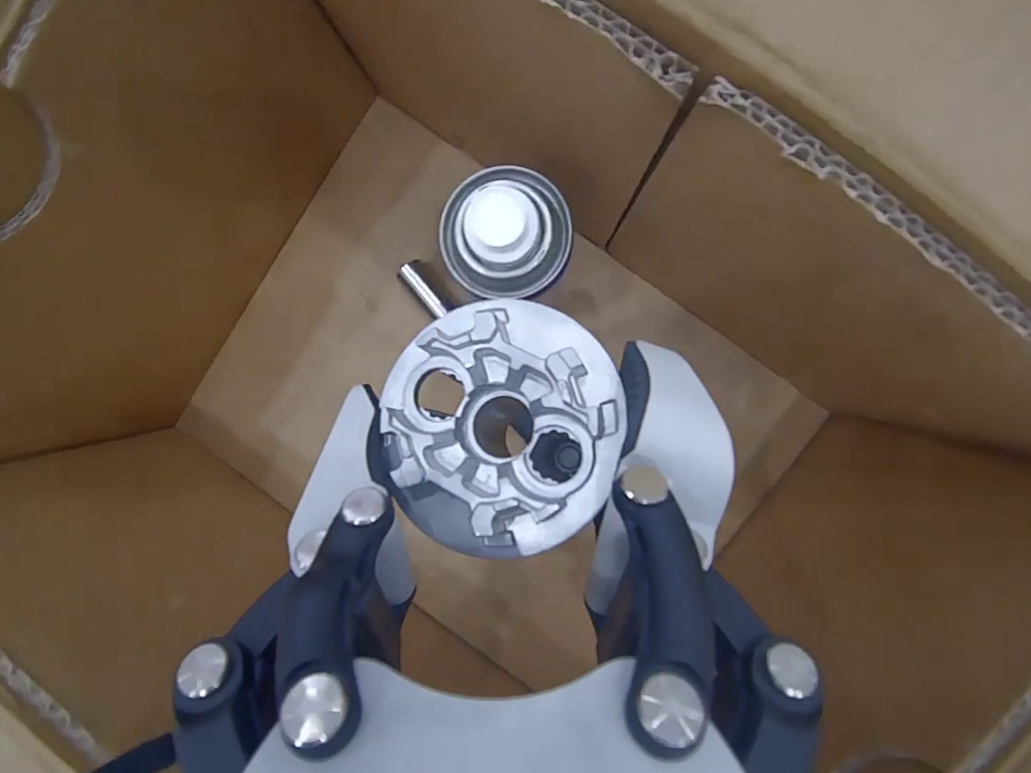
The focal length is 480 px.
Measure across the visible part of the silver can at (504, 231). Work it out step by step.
Physical size ≈ 4.5 cm
Edges: (440, 231), (571, 231)
Size in pixels = 571 - 440 = 131 px
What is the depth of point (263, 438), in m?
0.270
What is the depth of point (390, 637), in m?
0.083
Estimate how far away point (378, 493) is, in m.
0.090
